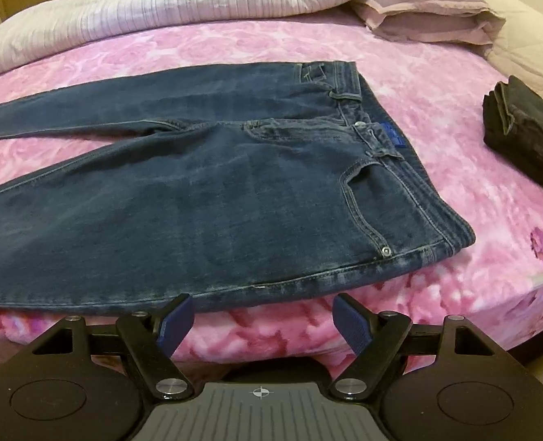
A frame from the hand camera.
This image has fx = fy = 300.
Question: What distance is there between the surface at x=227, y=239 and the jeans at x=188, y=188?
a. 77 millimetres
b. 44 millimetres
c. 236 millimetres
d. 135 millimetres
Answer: a.

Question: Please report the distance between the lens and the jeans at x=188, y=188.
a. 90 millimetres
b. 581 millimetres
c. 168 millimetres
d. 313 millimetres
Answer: d.

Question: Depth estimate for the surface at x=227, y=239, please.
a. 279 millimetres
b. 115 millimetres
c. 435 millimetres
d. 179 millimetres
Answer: a.

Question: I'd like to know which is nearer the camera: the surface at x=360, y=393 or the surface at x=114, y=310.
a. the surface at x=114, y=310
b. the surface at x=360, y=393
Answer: b.

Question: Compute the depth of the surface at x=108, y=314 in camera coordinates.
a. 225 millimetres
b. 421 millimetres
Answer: a.

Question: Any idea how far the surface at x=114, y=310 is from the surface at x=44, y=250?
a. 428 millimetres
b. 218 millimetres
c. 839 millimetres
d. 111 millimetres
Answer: d.

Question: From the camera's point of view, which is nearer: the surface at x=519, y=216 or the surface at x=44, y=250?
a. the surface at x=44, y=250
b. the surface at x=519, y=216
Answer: a.

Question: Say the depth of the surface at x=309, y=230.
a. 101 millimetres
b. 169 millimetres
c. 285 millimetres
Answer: c.

